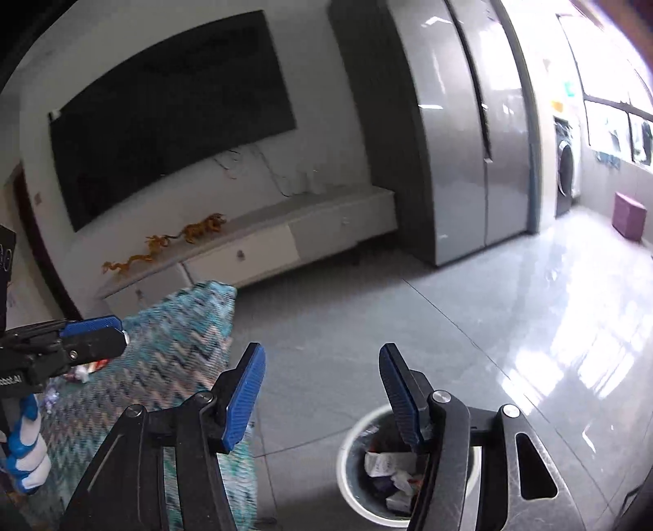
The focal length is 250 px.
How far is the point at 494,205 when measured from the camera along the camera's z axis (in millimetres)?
1114

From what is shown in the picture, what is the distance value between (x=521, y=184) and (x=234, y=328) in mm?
1887

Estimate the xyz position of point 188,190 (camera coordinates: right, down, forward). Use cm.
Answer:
(-77.3, -54.3, 122.6)

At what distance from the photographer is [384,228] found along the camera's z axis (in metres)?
1.38

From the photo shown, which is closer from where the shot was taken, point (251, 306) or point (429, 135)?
point (429, 135)

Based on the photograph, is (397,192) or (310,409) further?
(397,192)

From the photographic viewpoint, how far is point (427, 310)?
1.00 m

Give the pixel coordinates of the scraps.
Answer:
(82, 372)

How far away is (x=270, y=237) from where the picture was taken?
4.039ft

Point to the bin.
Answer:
[355, 490]

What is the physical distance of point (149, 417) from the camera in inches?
2.64

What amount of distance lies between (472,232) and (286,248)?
1.00m

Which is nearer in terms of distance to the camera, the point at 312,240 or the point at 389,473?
the point at 389,473

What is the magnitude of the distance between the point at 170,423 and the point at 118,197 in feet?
5.29

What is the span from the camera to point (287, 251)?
4.223 feet

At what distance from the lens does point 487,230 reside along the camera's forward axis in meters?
1.18

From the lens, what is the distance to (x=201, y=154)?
112.4 cm

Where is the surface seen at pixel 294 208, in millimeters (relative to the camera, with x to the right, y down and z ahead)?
(-147, -399, 1284)

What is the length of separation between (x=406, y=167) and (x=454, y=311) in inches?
28.30
